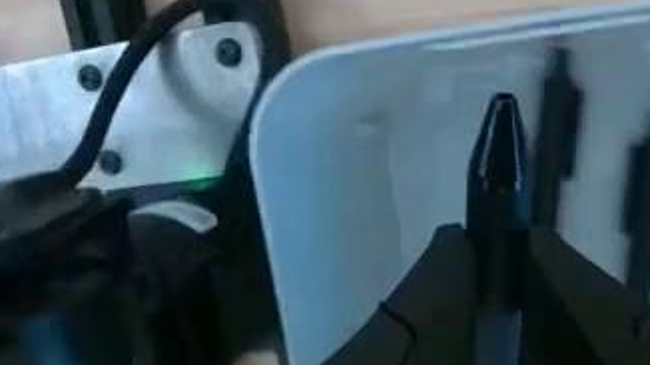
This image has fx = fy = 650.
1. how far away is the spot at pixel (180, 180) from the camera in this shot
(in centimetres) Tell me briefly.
The camera sees the spot at pixel (180, 180) at a depth of 22.5 cm.
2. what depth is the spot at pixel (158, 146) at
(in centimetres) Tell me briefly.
In camera coordinates, the spot at pixel (158, 146) has a depth of 25.0 cm.
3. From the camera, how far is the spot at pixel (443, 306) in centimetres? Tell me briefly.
Relative to the camera, the spot at pixel (443, 306) sits at a depth of 7.5 cm.
